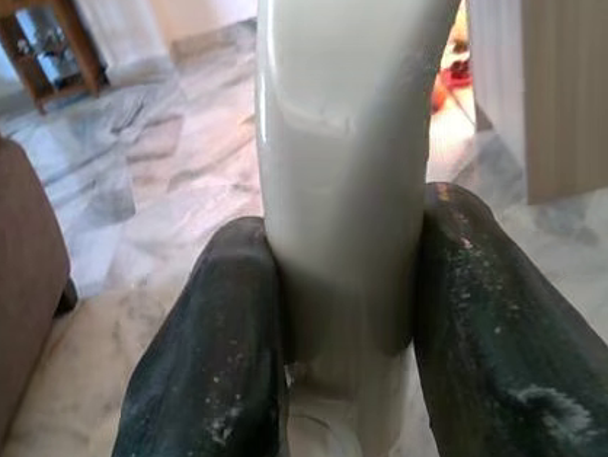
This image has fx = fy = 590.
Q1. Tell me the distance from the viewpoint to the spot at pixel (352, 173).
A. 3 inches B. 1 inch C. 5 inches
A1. A. 3 inches

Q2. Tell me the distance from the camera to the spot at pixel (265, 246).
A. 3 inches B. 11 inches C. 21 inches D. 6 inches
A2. A. 3 inches

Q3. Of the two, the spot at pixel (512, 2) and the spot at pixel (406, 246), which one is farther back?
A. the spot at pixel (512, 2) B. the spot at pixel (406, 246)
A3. A. the spot at pixel (512, 2)

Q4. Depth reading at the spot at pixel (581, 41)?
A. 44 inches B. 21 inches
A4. A. 44 inches

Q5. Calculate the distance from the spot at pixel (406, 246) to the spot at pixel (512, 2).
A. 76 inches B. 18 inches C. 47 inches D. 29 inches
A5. C. 47 inches

